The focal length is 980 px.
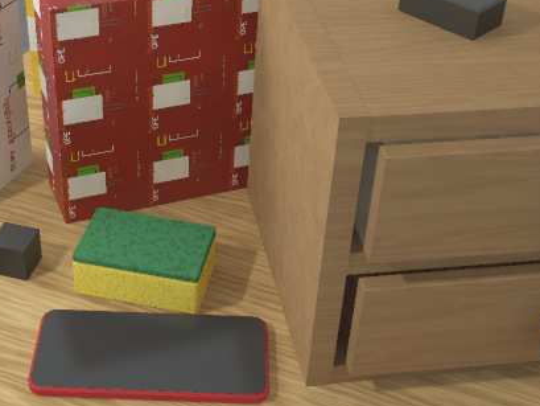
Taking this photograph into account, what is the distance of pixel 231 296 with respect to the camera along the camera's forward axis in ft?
2.285

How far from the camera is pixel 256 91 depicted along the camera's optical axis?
0.730 metres

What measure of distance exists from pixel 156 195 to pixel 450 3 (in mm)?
288

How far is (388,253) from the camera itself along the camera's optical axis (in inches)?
22.09

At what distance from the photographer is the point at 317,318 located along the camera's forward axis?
598 millimetres

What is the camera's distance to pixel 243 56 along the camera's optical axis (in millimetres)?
726

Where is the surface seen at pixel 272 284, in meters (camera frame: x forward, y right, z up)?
(0.710, 0.002, -0.059)

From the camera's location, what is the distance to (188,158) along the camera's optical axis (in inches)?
29.91

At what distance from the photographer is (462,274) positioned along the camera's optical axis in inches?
23.32

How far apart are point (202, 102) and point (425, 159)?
0.831ft

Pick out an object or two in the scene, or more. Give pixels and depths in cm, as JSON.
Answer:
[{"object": "block", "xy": [452, 4], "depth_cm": 58.8}, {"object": "sponge", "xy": [145, 259], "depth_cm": 66.7}]

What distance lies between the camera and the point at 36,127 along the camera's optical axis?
2.806 feet

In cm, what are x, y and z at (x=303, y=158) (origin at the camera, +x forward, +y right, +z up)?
(59.8, 2.0, 2.7)
